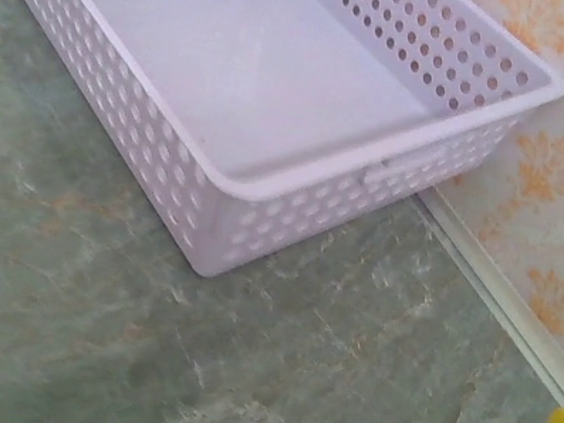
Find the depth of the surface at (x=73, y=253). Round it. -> about 11 inches
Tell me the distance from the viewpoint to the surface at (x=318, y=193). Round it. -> about 11 inches
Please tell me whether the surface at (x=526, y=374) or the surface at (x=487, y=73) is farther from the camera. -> the surface at (x=487, y=73)
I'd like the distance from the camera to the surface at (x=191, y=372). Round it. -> about 10 inches
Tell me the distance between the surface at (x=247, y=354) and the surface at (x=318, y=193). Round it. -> about 3 inches
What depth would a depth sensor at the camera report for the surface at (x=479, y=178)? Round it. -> about 16 inches
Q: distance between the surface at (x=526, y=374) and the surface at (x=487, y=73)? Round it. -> about 8 inches
